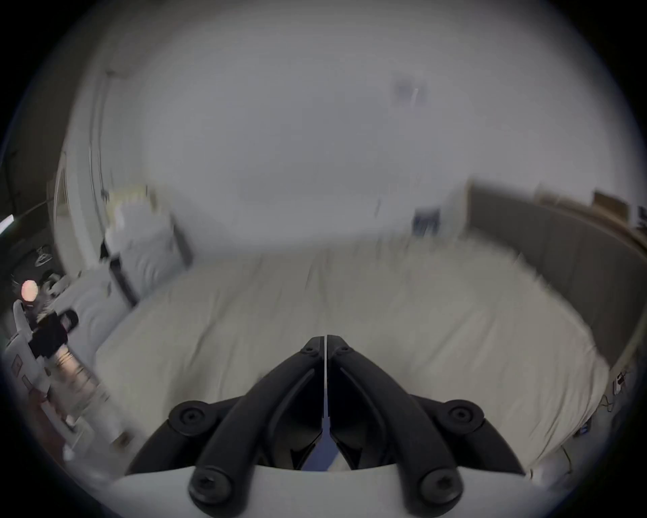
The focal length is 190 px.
Q: What's the depth to pixel (337, 253) (m)? Roughly is fine.
A: Its depth is about 0.94 m.
Q: Who is nearer to the camera, pixel (323, 301) or pixel (222, 154)?
A: Pixel (323, 301), I think.
Q: How far is pixel (169, 197) from me, looking through this camera (m)? Roughly is fine.
A: Around 1.27 m.
